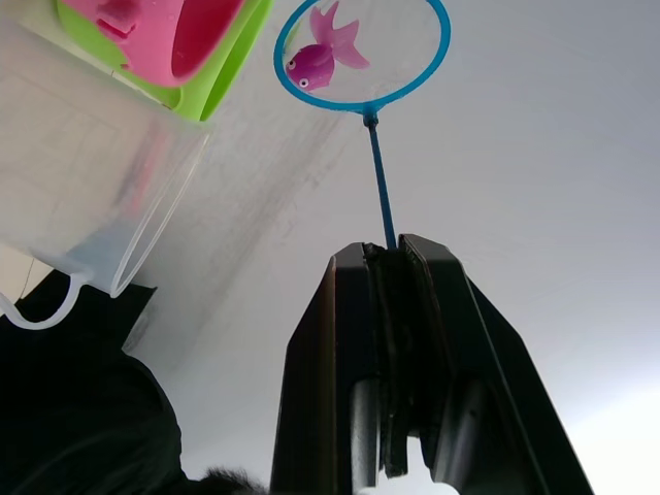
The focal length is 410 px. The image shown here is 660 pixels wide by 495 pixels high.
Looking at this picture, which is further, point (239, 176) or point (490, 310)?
point (239, 176)

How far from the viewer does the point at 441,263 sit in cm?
7.2

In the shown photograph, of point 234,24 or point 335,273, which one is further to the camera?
point 234,24

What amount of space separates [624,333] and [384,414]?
954 mm

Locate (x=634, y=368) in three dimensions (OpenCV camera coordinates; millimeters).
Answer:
(633, 258, 825)

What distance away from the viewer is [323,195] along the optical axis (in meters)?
0.859

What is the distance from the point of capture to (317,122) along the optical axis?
2.596 feet

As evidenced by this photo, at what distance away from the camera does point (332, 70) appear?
17.8 cm

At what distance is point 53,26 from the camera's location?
9.68 inches

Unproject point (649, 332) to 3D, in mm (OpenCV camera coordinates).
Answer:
(636, 175, 791)

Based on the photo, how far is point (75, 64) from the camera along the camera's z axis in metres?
0.192

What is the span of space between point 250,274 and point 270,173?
9.48 inches

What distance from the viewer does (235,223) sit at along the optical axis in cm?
86.6

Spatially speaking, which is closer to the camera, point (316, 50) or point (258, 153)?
point (316, 50)

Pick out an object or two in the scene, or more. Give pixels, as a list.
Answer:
- net [363, 53]

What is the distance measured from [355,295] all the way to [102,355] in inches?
34.74

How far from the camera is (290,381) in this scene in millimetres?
61
